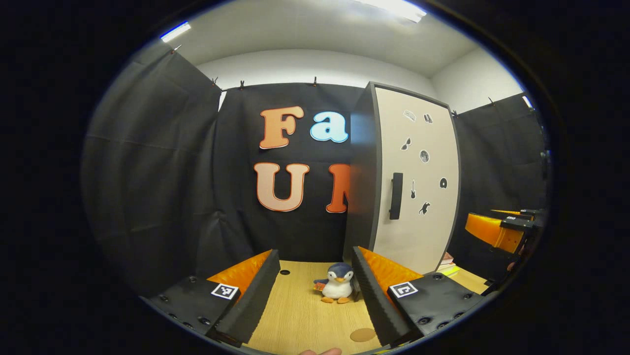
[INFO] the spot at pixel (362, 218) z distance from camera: 53.4 cm
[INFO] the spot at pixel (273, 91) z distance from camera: 95.6 cm
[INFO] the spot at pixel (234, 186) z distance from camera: 89.1 cm
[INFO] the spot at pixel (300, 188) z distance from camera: 90.2 cm
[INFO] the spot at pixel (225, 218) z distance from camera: 83.3 cm
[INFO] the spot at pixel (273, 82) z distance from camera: 98.3 cm
